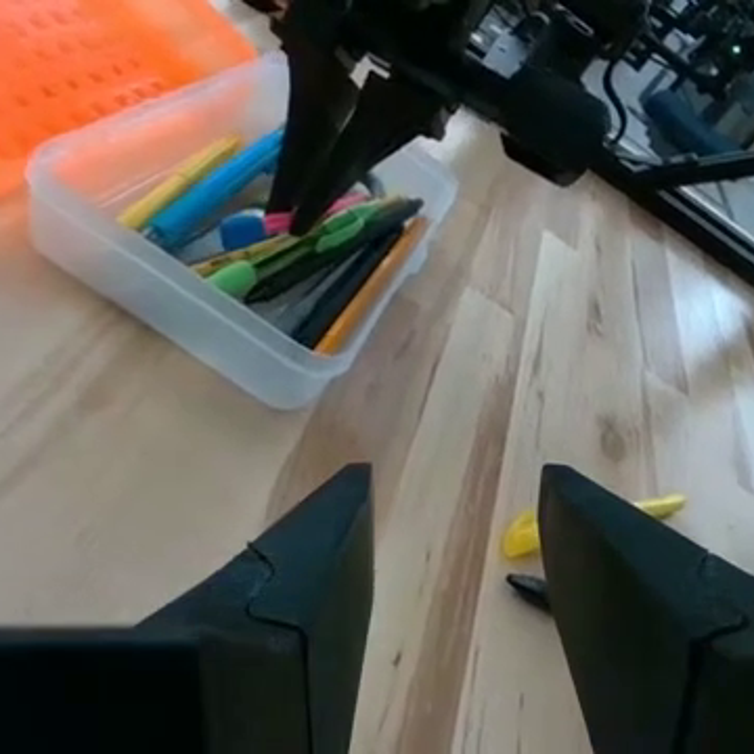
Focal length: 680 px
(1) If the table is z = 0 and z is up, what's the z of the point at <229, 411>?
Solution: 0.0 inches
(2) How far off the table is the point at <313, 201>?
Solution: 1.8 inches
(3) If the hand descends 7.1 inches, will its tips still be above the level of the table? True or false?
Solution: False
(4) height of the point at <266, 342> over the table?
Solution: 1.3 inches
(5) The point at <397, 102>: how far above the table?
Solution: 3.9 inches
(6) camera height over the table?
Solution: 7.6 inches
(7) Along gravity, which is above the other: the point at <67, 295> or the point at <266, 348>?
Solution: The point at <266, 348>
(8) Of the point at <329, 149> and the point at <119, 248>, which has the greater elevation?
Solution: The point at <329, 149>
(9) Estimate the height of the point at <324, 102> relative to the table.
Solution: 3.2 inches
